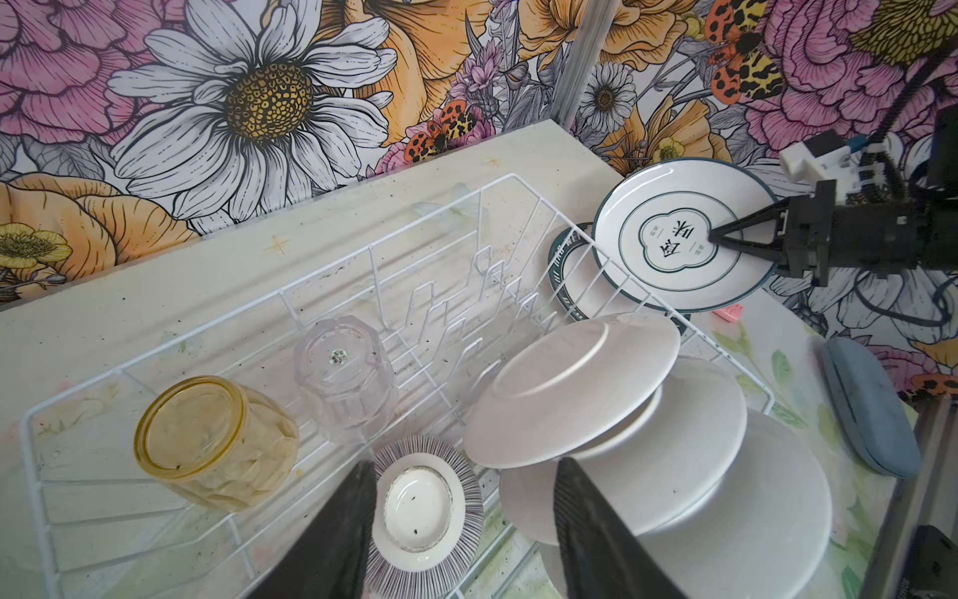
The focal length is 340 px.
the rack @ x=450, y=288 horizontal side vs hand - left
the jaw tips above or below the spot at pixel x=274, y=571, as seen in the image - above
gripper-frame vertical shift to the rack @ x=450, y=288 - down by 4.4 in
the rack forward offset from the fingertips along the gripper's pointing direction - 13.3 in
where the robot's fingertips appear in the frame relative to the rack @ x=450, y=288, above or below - below
